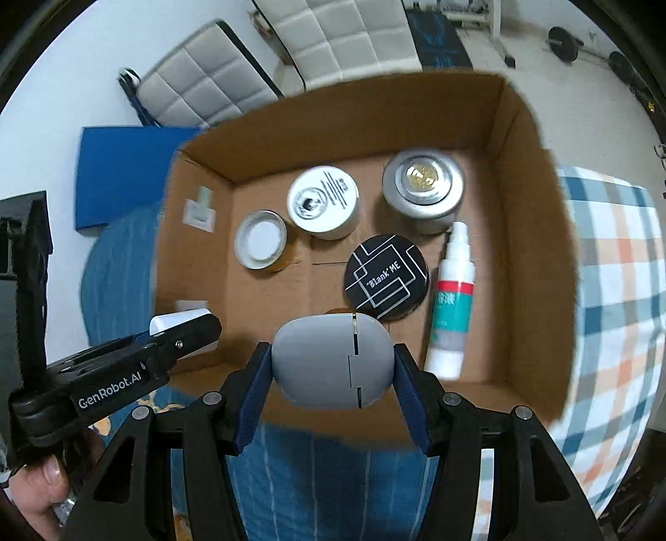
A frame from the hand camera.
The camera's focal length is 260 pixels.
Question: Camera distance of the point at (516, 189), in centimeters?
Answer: 16.5cm.

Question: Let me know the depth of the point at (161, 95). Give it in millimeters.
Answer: Maybe 488mm.

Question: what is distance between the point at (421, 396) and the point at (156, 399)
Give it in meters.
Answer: That's roughly 0.462m.

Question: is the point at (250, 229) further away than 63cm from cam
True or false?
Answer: false

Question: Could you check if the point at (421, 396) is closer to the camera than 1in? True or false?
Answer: false

